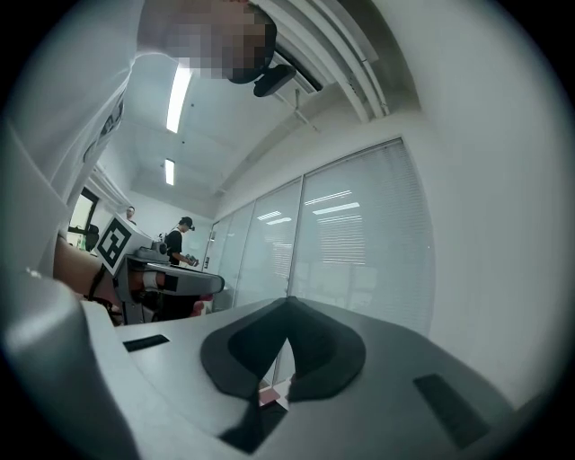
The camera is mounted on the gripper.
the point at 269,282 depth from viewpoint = 1.44m
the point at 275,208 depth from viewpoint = 1.80m
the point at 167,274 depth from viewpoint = 0.13m
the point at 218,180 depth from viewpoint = 3.28m
